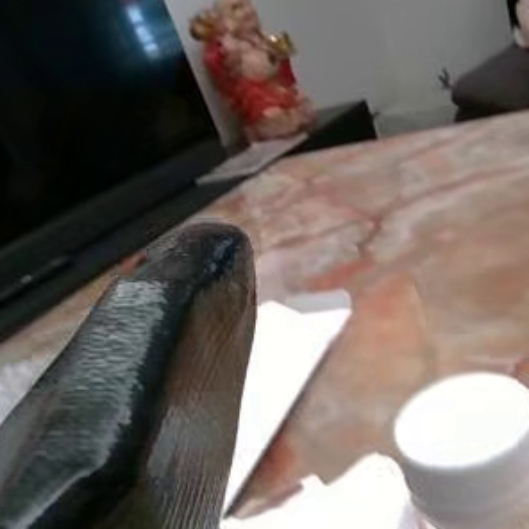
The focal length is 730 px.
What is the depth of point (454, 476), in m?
0.13
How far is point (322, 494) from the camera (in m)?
0.31
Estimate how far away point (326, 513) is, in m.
0.30
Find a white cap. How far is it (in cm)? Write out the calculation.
Location: (472, 440)
Edges: (450, 377), (500, 528)
Size in the image = √((500 − 450)² + (528 − 377)²) = 159 px
Actual size ≈ 3.2 cm
Distance from the camera = focal length × actual size ÷ size in the image = 730 × 3.2 ÷ 159 = 14.7 cm
